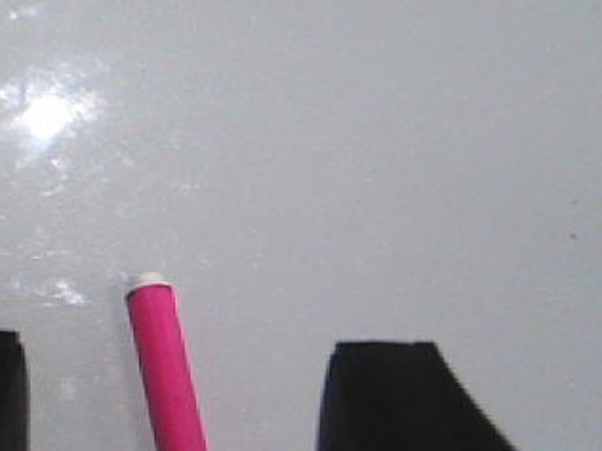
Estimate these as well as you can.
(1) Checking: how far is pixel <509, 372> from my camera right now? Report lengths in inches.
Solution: 12.5 in.
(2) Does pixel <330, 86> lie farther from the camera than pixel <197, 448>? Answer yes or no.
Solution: Yes.
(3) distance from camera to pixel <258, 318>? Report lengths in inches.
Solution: 12.4 in.
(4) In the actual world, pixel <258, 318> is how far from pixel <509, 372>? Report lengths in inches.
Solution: 3.3 in.
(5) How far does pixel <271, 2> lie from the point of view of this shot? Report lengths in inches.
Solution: 14.2 in.
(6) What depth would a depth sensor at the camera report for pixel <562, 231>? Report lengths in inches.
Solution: 13.3 in.
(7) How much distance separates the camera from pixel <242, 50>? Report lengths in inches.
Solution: 13.8 in.
